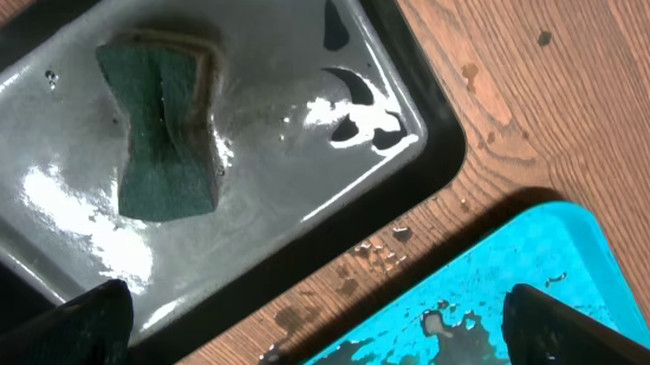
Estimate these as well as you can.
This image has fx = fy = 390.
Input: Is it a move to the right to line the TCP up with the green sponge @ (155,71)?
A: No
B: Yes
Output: A
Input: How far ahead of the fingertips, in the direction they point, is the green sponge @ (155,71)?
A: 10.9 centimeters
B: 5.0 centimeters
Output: A
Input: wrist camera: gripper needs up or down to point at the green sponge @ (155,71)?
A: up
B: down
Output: A
